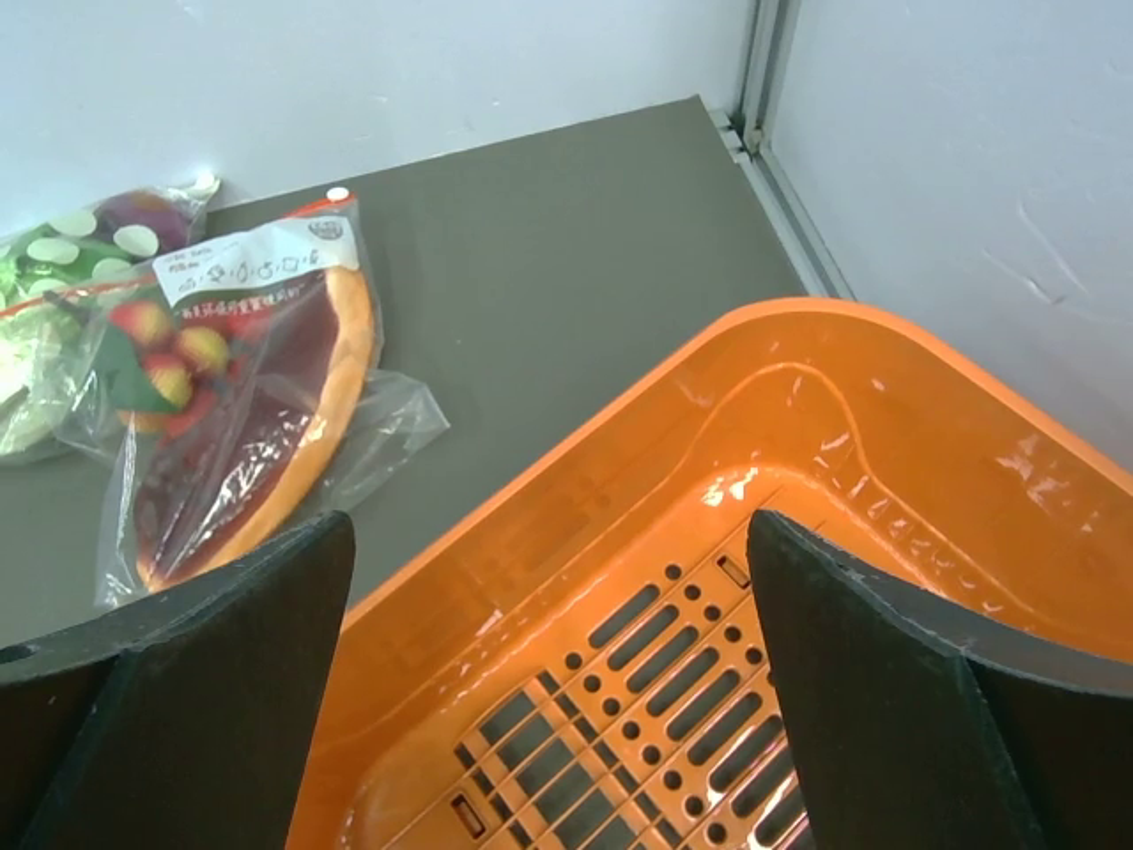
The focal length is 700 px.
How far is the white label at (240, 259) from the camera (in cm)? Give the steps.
Actual span ≈ 12.8 cm
Edges: (157, 277), (353, 237)
Span in pixels = √((353 − 157)² + (277 − 237)²) = 200 px
Depth = focal length × actual span ÷ span in pixels = 700 × 12.8 ÷ 200 = 44.8 cm
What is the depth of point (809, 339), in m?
0.320
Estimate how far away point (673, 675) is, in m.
0.383
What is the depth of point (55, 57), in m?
0.479
